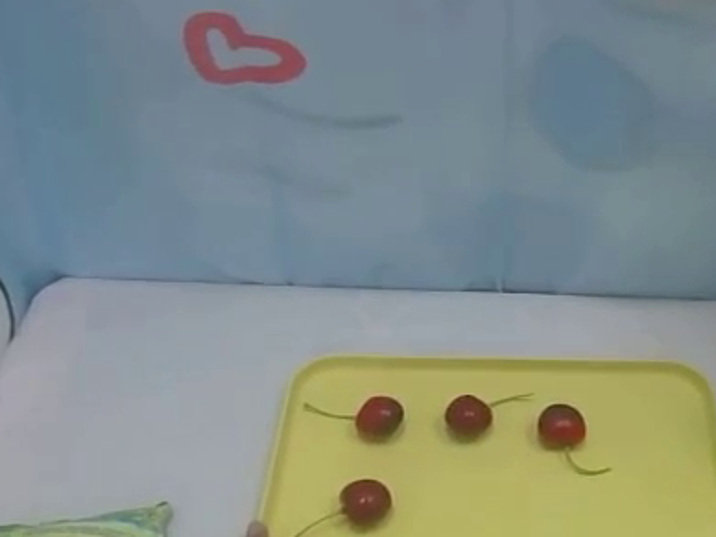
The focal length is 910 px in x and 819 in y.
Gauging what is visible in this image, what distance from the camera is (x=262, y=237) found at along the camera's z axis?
0.724 meters

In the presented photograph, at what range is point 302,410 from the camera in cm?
66.3

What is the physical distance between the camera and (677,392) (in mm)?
622

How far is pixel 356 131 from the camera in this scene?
622 mm

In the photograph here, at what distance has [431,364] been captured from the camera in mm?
679

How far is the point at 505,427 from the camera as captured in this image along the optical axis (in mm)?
630

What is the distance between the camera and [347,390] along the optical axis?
2.189ft

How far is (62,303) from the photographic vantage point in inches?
30.11

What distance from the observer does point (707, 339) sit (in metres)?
0.677
